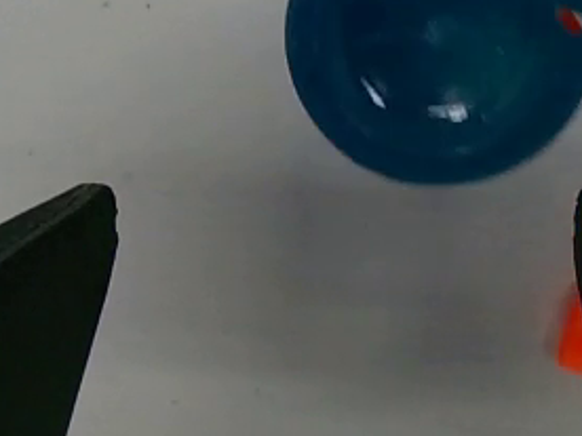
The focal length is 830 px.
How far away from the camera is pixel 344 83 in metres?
0.17

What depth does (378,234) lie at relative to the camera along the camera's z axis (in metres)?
0.26

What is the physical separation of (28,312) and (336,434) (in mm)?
179

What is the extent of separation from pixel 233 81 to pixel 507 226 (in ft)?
0.30

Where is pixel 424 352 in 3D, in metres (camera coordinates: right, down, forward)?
(0.043, 0.042, 0.265)

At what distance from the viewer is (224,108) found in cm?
25.3

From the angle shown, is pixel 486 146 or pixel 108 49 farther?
pixel 108 49

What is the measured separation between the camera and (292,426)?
0.28 meters

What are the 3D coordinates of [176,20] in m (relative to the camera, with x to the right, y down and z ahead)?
(-0.034, -0.060, 0.247)

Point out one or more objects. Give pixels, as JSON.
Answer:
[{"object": "blue round pot", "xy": [443, 32]}]

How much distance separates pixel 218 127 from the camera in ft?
0.84

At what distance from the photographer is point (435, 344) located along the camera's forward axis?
26.3 cm

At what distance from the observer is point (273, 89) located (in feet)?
0.81

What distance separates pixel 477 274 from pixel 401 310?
0.088 feet

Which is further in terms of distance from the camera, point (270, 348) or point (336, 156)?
point (270, 348)

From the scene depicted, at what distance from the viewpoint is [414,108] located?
0.17 m

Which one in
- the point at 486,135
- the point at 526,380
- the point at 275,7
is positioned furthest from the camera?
the point at 526,380

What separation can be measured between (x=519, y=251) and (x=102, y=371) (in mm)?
146
